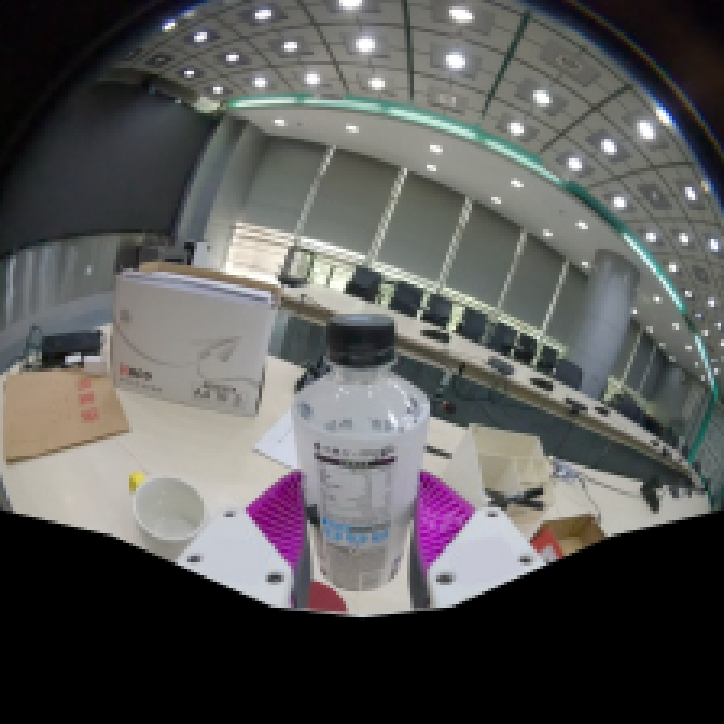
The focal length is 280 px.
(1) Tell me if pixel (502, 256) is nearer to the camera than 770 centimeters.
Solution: yes
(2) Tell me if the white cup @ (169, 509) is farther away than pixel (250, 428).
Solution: no
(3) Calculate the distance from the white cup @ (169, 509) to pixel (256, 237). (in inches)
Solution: 208.7 inches
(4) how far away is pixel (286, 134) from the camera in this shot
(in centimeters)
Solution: 369.5 centimeters
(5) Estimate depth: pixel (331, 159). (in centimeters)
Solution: 417.3 centimeters
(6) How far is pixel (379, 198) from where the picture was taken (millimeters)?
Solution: 4476 millimeters
